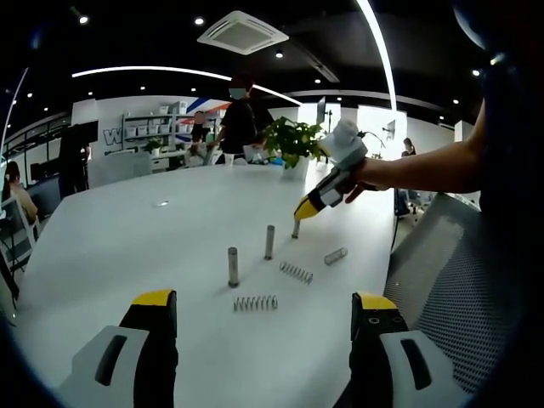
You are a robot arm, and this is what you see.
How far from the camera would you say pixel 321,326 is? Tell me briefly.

169mm from the camera.

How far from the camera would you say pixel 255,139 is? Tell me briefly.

1513mm from the camera.

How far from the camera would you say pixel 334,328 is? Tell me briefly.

165mm from the camera.

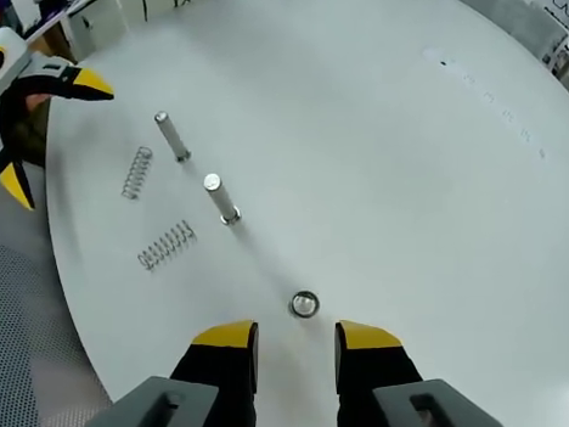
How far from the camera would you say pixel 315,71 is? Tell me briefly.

280mm from the camera.

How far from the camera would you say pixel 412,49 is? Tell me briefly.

317mm from the camera.

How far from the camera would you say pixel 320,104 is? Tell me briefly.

256mm from the camera.

